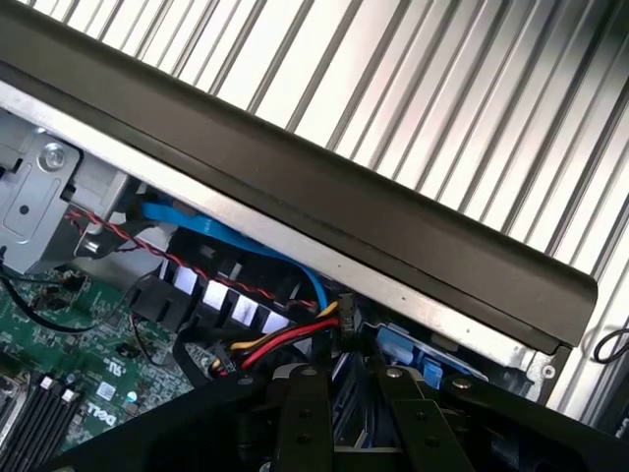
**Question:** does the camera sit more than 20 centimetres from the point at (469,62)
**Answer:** yes

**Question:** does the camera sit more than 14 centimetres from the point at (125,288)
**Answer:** yes

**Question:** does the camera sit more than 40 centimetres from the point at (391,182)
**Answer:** no

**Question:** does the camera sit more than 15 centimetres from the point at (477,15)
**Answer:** yes

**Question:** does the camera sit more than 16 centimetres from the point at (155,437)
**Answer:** no

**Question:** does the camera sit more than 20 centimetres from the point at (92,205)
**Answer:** yes

